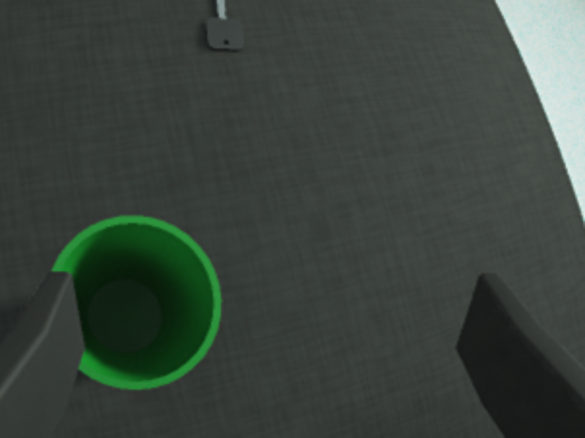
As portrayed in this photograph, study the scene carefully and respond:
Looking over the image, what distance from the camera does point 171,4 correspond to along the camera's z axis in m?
0.348

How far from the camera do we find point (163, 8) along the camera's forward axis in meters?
0.346

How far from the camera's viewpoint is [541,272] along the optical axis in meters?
0.402

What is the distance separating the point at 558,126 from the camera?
5.822 feet

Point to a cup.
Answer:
(142, 301)

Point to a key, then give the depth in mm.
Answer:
[223, 30], 353 mm

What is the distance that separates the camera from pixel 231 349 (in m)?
0.307

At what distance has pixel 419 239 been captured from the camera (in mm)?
369

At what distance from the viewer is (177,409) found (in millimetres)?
288

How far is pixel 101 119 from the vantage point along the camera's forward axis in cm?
31.3
